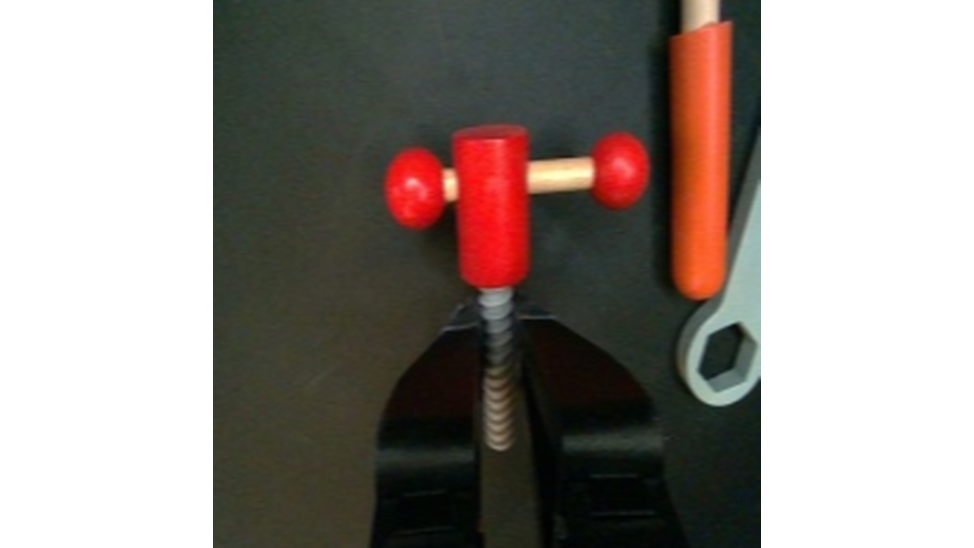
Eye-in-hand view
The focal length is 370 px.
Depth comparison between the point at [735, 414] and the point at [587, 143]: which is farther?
Of the point at [735, 414] and the point at [587, 143], the more distant from the viewpoint is the point at [735, 414].

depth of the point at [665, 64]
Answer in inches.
The point at [665, 64] is at a depth of 4.9 inches.

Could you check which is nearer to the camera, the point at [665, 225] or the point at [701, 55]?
The point at [665, 225] and the point at [701, 55] differ in depth, and the closer of them is the point at [701, 55].

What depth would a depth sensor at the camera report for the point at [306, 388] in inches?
The camera sees the point at [306, 388] at a depth of 5.5 inches.

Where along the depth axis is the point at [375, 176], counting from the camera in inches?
Seen from the camera, the point at [375, 176] lies at a depth of 5.0 inches.

